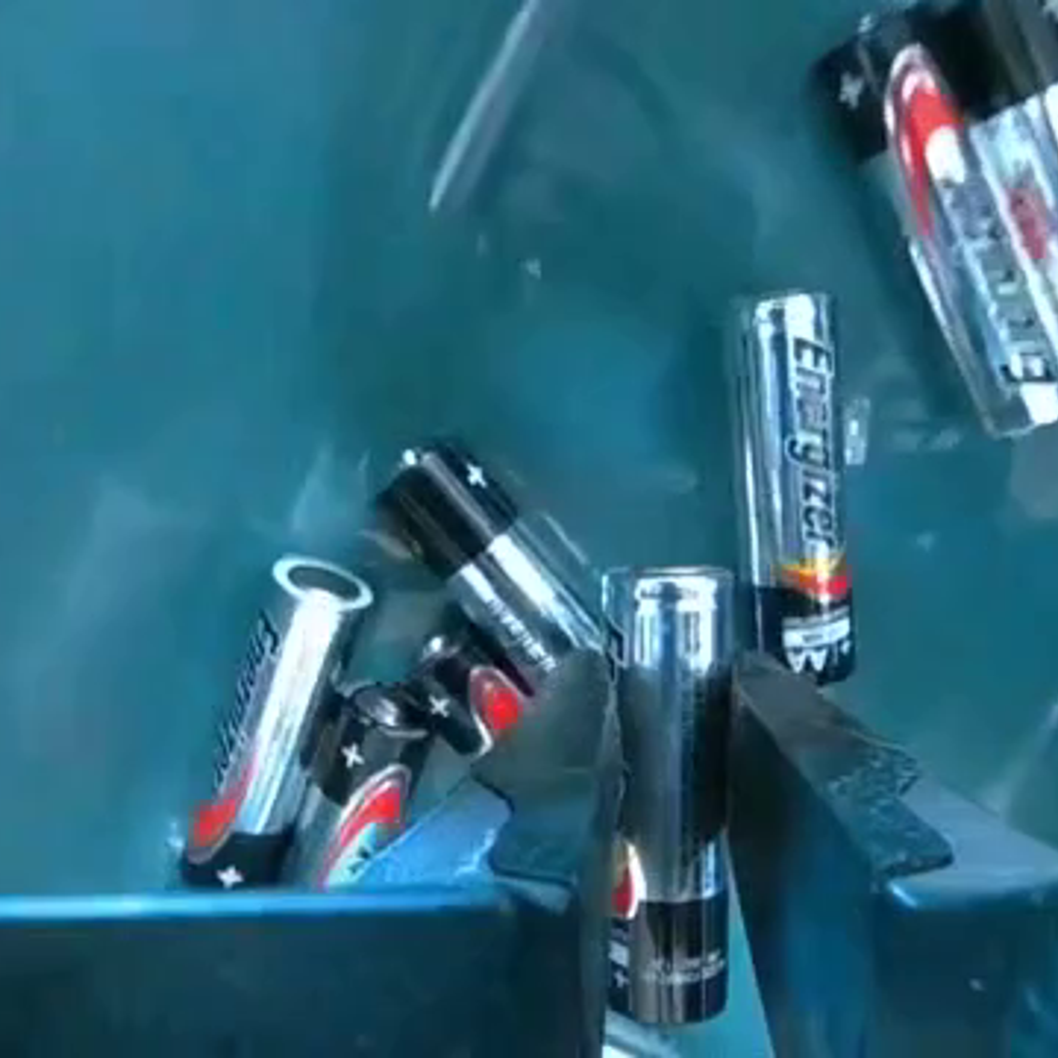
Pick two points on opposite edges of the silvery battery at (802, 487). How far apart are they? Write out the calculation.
True span ≈ 1.2 cm
Endpoints: (739, 492), (842, 485)
Span in pixels = √((842 − 739)² + (492 − 485)²) = 103 px
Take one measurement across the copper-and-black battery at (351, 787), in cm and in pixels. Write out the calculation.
True span ≈ 1.4 cm
Endpoints: (308, 775), (407, 804)
Span in pixels = √((407 − 308)² + (804 − 775)²) = 103 px
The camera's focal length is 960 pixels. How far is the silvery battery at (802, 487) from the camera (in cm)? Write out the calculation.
Depth = focal length × true span / span in pixels = 960 × 1.2 / 103 = 11.2 cm
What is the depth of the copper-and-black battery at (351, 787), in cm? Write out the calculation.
Depth = focal length × true span / span in pixels = 960 × 1.4 / 103 = 13.0 cm
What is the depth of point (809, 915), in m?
0.071
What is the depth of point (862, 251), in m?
0.121
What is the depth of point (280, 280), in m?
0.125
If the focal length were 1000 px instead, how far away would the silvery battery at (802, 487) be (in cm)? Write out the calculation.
Depth = focal length × true span / span in pixels = 1000 × 1.2 / 103 = 11.7 cm
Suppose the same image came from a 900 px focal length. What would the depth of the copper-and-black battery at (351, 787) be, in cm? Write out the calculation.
Depth = focal length × true span / span in pixels = 900 × 1.4 / 103 = 12.2 cm
